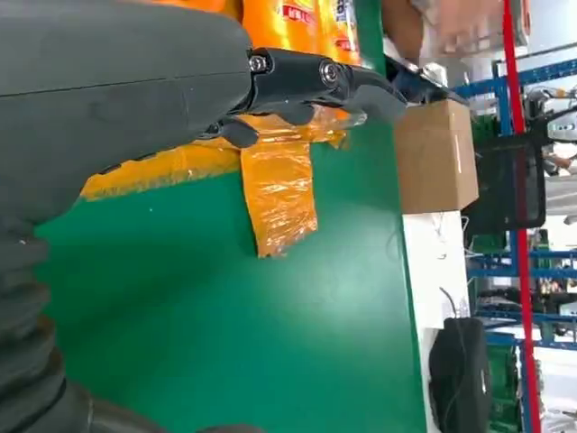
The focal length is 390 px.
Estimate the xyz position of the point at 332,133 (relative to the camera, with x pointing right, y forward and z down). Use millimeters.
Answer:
(64, 563, -120)

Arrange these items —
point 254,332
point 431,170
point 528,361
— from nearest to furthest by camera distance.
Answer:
point 254,332, point 431,170, point 528,361

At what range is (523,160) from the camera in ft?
5.852

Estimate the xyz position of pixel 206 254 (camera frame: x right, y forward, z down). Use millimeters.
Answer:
(-74, 362, 35)

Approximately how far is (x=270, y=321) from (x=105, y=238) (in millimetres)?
213

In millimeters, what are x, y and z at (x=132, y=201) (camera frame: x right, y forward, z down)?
(-118, 303, -11)

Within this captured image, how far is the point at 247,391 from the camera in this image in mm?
398

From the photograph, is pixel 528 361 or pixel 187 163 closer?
pixel 187 163

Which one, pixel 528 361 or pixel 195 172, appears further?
pixel 528 361

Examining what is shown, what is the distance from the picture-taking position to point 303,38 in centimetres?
39.3

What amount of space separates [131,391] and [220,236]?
0.149m

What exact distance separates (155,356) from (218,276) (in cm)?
9.1

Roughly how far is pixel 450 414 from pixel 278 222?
74.0 cm

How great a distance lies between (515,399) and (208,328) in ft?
8.819

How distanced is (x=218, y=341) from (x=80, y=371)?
129 mm

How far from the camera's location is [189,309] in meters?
0.342

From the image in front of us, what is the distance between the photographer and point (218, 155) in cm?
37.9

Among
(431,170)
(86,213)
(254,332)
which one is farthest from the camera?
(431,170)

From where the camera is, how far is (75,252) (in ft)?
0.867

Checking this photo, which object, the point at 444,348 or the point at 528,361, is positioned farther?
the point at 528,361

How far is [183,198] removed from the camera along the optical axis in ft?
1.127

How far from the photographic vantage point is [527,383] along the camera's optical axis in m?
2.306

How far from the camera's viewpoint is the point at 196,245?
1.155 ft
